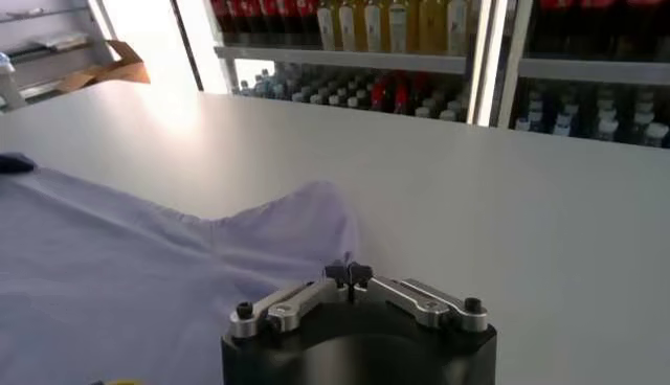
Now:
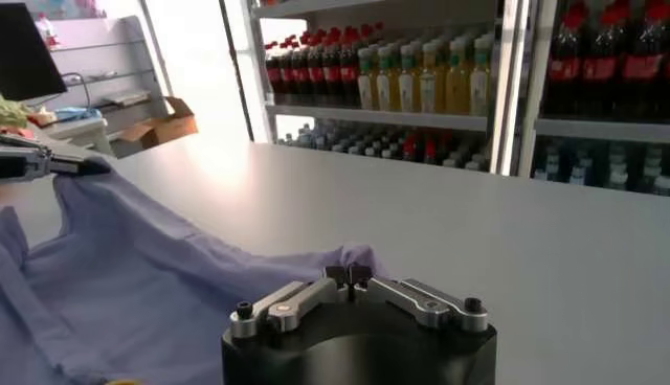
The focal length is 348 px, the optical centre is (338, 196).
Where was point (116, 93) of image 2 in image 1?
[47, 35]
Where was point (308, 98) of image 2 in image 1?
[261, 38]
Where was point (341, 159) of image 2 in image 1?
[285, 110]
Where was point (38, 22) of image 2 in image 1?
out of view
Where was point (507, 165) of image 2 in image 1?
[485, 114]
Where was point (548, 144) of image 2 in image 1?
[531, 89]
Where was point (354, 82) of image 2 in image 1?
[313, 16]
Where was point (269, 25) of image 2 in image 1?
out of view
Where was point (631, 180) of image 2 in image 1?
[623, 129]
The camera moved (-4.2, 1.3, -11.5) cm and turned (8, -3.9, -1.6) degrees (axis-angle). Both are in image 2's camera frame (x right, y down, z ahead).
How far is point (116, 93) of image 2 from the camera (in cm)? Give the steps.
Same point in image 1: (47, 35)
Lens distortion: small
Corrected for the turn = (47, 35) rotated by (-8, 3.9, 1.6) degrees = (102, 90)
Disparity in x = 102 - 116 = -14 px
Pixels from centre = 102 - 338 = -236 px
Depth = (focal length * move right - pixels from centre * move ahead) / disparity = (348 * (-4.2) - (-236) * (-11.5)) / (-14) = (-1461.6 - 2714) / (-14) = -4175.6 / (-14) = 298.3 cm
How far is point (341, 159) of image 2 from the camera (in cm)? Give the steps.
Same point in image 1: (285, 110)
Lens distortion: small
Corrected for the turn = (285, 110) rotated by (-8, 3.9, 1.6) degrees = (312, 160)
Disparity in x = 312 - 341 = -29 px
Pixels from centre = 312 - 338 = -26 px
Depth = (focal length * move right - pixels from centre * move ahead) / disparity = (348 * (-4.2) - (-26) * (-11.5)) / (-29) = (-1461.6 - 299) / (-29) = -1760.6 / (-29) = 60.7 cm
